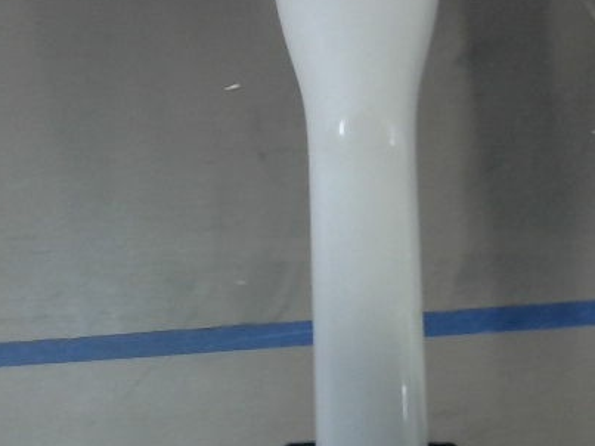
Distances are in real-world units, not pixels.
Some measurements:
1. I'd like to know the distance between the spot at pixel column 117, row 25 and the spot at pixel column 319, row 149. A rough figure will do. Spell it out.
thirteen centimetres
2. Give the depth of the spot at pixel column 408, row 378 relative to the camera. A rough figure will do. Spell it out.
fourteen centimetres
3. Which one is deeper in the image, the spot at pixel column 383, row 338 or the spot at pixel column 117, row 25?
the spot at pixel column 117, row 25
4. Guess how far the spot at pixel column 451, row 83 is from the lens. A rough figure will do. Spell it out.
twenty-four centimetres
5. What's the distance to the spot at pixel column 415, row 226 from the camera position? A rough figure will do. Spell it out.
fourteen centimetres
6. Give me the range from the camera to the spot at pixel column 319, row 149. A rough figure will do. Spell it out.
fourteen centimetres
7. Please determine how far apart the spot at pixel column 451, row 83 and the spot at pixel column 389, row 278 are. A rough figure will do. Spell it out.
twelve centimetres
